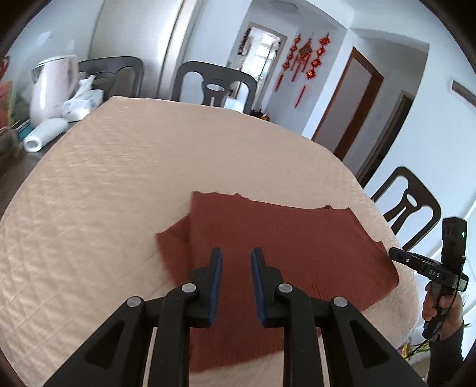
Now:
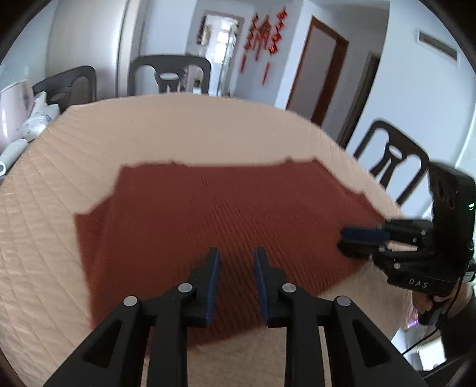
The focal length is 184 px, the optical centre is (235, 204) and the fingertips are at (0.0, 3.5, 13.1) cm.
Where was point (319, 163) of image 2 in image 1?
[351, 213]
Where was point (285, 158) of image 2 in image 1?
[325, 206]
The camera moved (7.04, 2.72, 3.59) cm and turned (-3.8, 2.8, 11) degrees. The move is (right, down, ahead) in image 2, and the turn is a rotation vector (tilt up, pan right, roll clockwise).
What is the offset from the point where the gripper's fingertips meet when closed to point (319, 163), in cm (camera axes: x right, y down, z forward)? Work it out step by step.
Same point in image 1: (351, 213)
Lens distortion: too large to triangulate
Depth by eye ≈ 30.5 cm
Right of the camera ≈ 15.3 cm
Down from the camera ≈ -7.4 cm
From the fingertips = (right, down, depth) − fingertips = (15.3, -7.4, 30.5) − (0.0, 3.5, 13.1) = (15.3, -10.9, 17.4) cm
Between the fingers? no
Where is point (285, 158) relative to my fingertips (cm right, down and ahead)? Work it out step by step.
Same point in image 1: (325, 206)
Lens distortion: too large to triangulate
Depth by eye ≈ 31.9 cm
Right of the camera ≈ 9.2 cm
Down from the camera ≈ -8.4 cm
From the fingertips = (right, down, depth) − fingertips = (9.2, -8.4, 31.9) − (0.0, 3.5, 13.1) = (9.2, -11.9, 18.8) cm
Between the fingers? no
